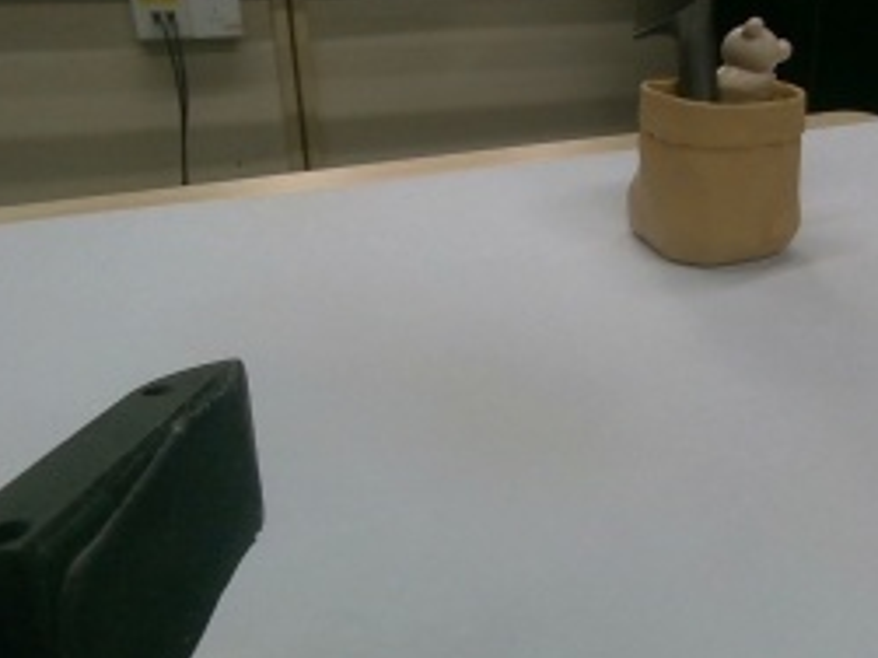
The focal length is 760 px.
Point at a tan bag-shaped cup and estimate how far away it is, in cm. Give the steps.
Location: (711, 190)
Edge pixels: (638, 173), (799, 173)
Size in the image = 799 - 638 = 161 px
Real size ≈ 7.5 cm
Depth = focal length · real size / size in the image = 760 · 7.5 / 161 = 35.4 cm
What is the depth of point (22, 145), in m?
1.230
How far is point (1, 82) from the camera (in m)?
1.178
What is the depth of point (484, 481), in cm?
22.6
